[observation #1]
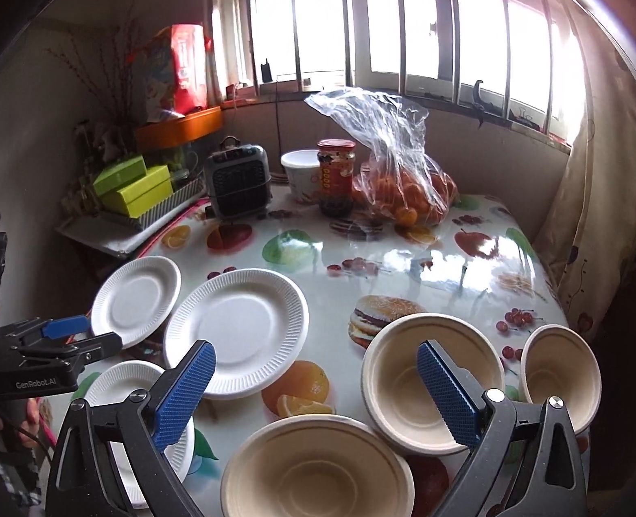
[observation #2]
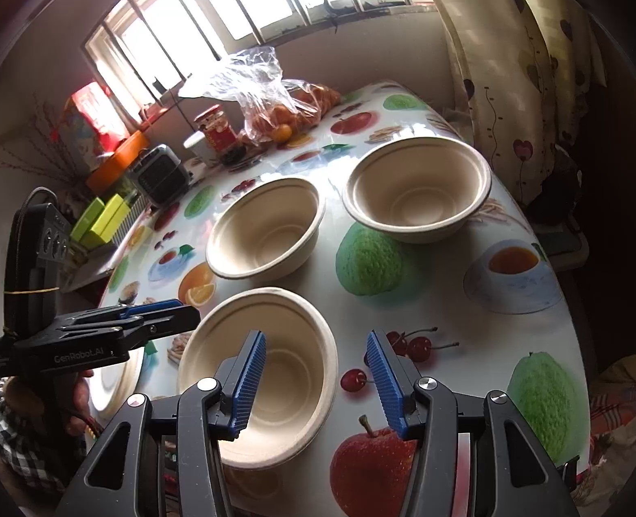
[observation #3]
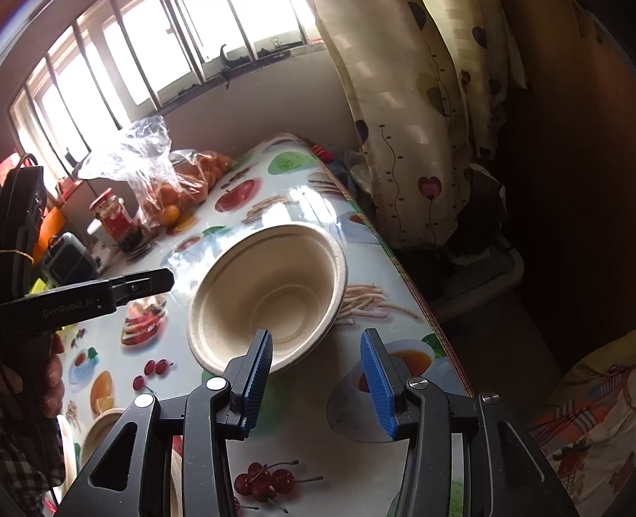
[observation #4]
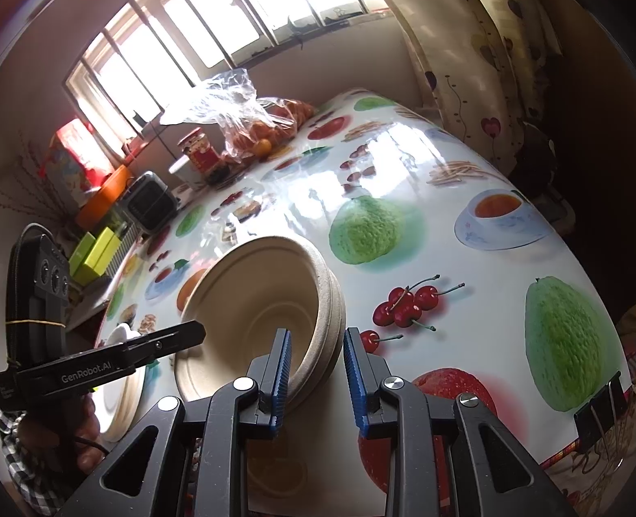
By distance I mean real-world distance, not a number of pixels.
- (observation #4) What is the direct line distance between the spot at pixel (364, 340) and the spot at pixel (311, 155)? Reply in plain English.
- Going straight from the spot at pixel (364, 340) to the spot at pixel (311, 155) covers 32.4 cm.
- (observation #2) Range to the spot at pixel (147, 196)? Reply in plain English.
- The z-distance from the camera to the spot at pixel (147, 196) is 48.5 cm.
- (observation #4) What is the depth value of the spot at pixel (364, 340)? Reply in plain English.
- Along the camera's viewing axis, the spot at pixel (364, 340) is 16.5 cm out.
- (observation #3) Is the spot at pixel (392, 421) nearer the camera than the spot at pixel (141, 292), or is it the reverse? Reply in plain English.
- When the spot at pixel (392, 421) and the spot at pixel (141, 292) are compared by distance to the camera, the closer is the spot at pixel (392, 421).
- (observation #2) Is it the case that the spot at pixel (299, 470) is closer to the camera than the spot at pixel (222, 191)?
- Yes
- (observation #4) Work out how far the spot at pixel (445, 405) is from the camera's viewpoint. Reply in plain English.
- The distance from the camera to the spot at pixel (445, 405) comes out to 6.6 cm.
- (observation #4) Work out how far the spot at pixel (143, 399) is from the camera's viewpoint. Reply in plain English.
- The distance from the camera to the spot at pixel (143, 399) comes out to 21.1 cm.
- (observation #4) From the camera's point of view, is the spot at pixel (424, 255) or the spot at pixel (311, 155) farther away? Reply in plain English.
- Of the spot at pixel (311, 155) and the spot at pixel (424, 255), the more remote from the camera is the spot at pixel (311, 155).
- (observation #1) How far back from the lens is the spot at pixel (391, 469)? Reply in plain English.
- The camera is separated from the spot at pixel (391, 469) by 12.3 cm.
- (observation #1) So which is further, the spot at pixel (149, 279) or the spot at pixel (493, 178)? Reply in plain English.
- Between the spot at pixel (149, 279) and the spot at pixel (493, 178), the object deeper in the scene is the spot at pixel (493, 178).
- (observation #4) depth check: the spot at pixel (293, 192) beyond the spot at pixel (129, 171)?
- No
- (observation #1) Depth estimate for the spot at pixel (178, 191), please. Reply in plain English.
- The distance from the camera to the spot at pixel (178, 191) is 55.7 cm.
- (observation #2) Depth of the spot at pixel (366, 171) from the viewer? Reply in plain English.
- The z-distance from the camera to the spot at pixel (366, 171) is 23.4 cm.
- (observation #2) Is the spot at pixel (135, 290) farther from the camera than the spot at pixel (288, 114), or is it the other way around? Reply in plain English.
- Ranking the spot at pixel (135, 290) and the spot at pixel (288, 114) by depth, the farther comes out as the spot at pixel (288, 114).
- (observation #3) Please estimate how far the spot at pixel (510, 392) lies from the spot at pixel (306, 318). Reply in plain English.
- The estimated distance from the spot at pixel (306, 318) to the spot at pixel (510, 392) is 73.2 cm.
